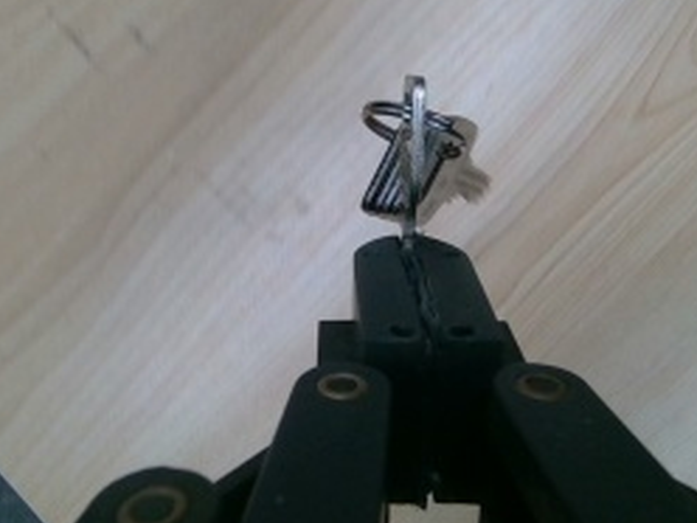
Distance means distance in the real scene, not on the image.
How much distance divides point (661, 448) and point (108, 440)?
8.34 inches

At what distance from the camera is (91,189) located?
0.250 meters

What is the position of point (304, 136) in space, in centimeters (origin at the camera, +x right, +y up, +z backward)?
(-1.7, 5.0, -24.2)

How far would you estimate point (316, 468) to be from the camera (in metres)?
0.062

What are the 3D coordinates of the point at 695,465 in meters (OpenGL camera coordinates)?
(0.125, -0.074, -0.221)

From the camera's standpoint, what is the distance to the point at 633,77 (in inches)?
9.04

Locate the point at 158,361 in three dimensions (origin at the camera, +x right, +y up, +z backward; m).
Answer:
(-0.076, -0.040, -0.244)

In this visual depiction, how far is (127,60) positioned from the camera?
251 mm

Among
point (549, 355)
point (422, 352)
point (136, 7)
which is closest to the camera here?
point (422, 352)

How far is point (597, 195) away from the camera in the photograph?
0.229m

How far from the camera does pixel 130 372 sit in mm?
245

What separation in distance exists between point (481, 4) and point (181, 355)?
0.598 feet

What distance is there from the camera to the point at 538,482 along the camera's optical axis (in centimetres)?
6.3

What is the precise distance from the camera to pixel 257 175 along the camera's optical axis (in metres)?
0.243

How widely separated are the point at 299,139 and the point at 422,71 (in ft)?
0.181

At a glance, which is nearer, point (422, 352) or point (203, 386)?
point (422, 352)

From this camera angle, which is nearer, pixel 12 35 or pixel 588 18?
pixel 588 18

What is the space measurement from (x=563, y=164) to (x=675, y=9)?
73mm

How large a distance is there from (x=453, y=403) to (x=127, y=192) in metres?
0.200

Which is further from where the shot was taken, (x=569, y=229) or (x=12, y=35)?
(x=12, y=35)

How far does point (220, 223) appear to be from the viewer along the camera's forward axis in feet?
0.800

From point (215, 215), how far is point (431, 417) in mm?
177

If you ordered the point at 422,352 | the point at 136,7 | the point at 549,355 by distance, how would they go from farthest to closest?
the point at 136,7 → the point at 549,355 → the point at 422,352
